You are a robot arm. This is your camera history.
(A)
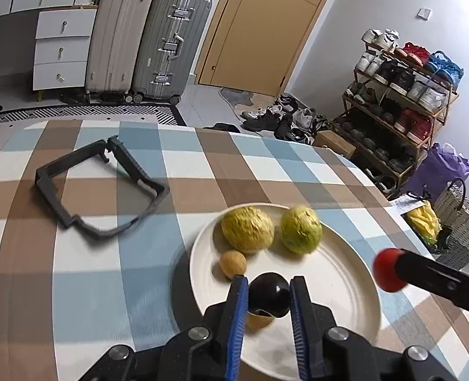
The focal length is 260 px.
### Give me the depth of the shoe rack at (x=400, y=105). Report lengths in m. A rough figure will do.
1.57 m.

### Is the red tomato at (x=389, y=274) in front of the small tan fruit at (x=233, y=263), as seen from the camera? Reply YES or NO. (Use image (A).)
YES.

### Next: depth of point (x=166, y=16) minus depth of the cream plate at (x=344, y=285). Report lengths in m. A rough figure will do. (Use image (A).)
1.22 m.

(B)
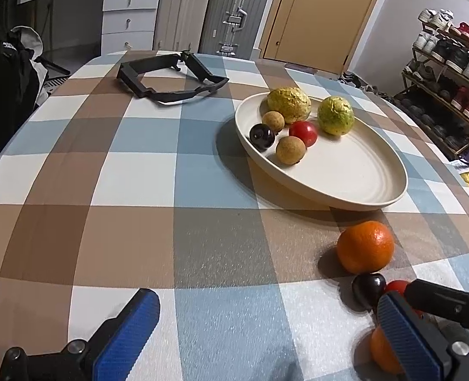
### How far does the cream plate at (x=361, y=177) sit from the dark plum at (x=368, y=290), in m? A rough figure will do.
0.17 m.

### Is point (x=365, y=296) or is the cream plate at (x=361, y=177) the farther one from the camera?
The cream plate at (x=361, y=177).

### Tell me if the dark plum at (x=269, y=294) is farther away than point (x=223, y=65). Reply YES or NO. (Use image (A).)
NO.

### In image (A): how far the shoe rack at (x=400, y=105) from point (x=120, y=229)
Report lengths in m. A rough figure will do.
1.97 m.

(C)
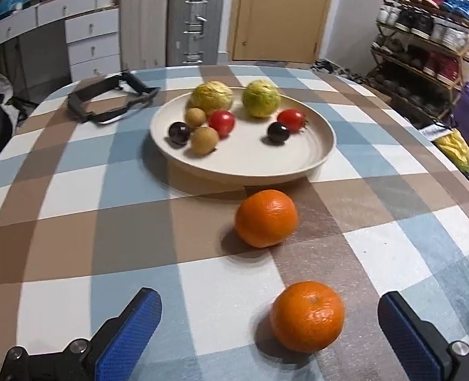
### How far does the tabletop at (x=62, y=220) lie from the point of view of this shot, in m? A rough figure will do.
0.22 m.

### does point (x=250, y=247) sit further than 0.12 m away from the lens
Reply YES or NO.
YES.

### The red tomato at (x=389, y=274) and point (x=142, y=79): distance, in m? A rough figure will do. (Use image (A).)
2.07 m.

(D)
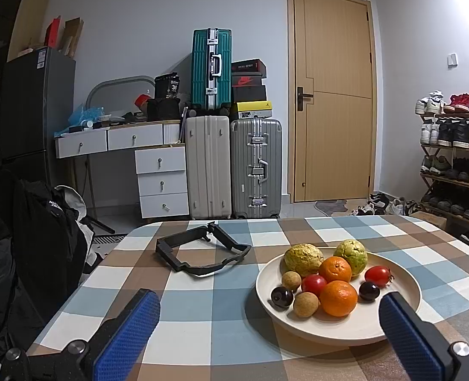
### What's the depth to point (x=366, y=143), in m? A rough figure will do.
2.77 m.

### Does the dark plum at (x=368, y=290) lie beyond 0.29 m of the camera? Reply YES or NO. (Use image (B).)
NO.

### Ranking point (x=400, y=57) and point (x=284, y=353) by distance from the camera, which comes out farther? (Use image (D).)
Point (x=400, y=57).

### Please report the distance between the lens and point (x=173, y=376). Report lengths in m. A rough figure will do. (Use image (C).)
0.13 m.

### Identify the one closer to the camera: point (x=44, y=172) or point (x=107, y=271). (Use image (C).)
Point (x=107, y=271).

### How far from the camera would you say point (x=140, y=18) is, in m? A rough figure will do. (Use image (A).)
1.47 m.

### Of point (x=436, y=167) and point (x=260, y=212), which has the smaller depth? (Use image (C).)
Point (x=260, y=212).

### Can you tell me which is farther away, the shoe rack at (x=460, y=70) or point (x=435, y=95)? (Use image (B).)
Point (x=435, y=95).

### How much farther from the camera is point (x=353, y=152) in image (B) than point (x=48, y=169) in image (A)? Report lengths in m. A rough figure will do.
0.06 m.

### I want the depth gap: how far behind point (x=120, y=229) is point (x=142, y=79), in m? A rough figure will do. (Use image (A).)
1.56 m.

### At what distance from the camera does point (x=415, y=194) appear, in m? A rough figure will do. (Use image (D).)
2.21 m.

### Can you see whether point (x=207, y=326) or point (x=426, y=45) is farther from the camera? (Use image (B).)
Point (x=426, y=45).

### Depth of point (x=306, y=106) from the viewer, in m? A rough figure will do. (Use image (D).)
2.63 m.

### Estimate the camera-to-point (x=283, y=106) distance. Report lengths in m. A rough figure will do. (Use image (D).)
2.61 m.

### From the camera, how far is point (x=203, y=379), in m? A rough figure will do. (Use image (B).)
0.12 m.

